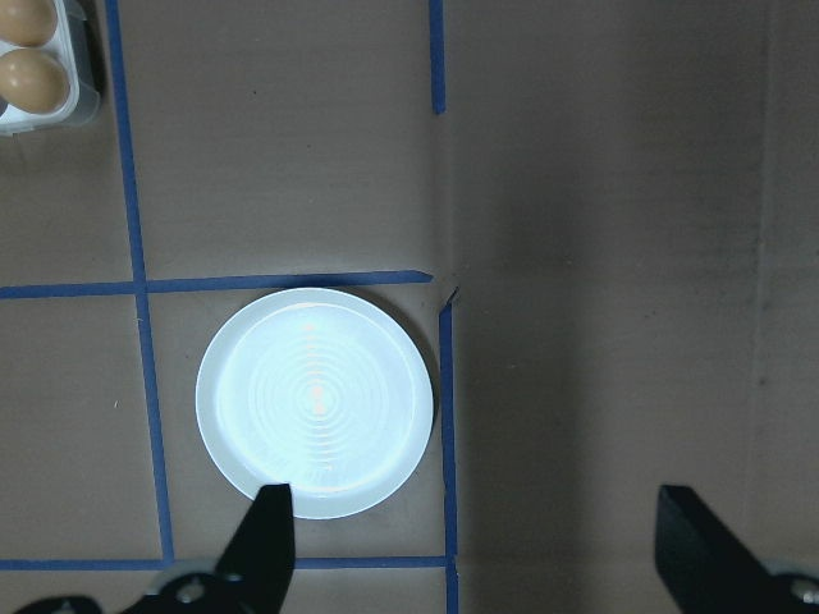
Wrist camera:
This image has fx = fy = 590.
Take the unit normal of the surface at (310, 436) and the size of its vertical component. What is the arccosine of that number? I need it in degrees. 0
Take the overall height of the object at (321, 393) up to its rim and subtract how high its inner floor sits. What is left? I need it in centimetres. 1.0
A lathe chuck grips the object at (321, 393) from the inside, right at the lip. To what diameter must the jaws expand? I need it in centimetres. 17.1
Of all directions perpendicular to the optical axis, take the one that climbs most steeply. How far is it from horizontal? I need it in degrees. 9
